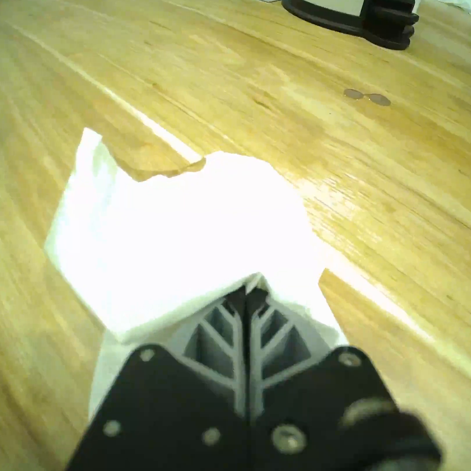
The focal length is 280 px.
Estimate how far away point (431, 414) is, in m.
0.097
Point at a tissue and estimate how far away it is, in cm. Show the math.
Location: (169, 228)
Opposite edges: (65, 278), (306, 213)
Apparent size = √((306 - 65)² + (278 - 213)²) = 250 px
Real size ≈ 11.8 cm
Depth = focal length × real size / apparent size = 280 × 11.8 / 250 = 13.2 cm
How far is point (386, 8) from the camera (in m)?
0.267
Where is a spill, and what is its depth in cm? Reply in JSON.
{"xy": [378, 100], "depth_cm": 21.9}
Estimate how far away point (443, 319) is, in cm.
12.0
